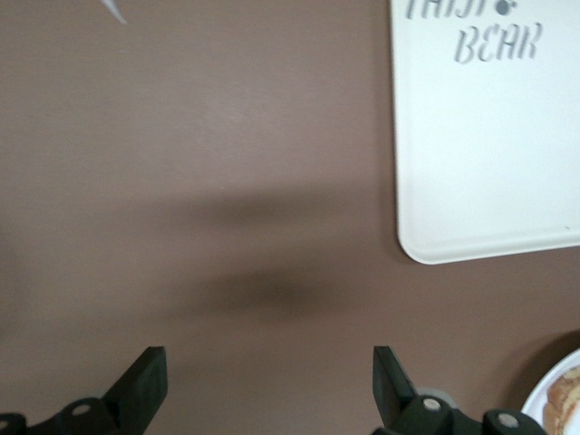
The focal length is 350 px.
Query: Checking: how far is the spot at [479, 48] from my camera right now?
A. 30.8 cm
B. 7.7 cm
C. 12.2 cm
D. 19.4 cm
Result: A
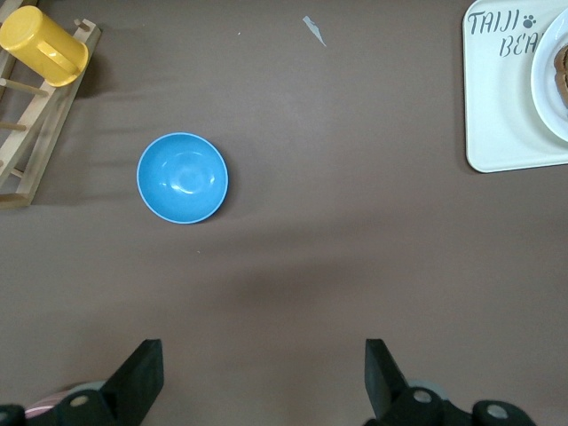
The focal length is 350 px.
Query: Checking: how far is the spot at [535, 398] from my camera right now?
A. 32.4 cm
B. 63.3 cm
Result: B
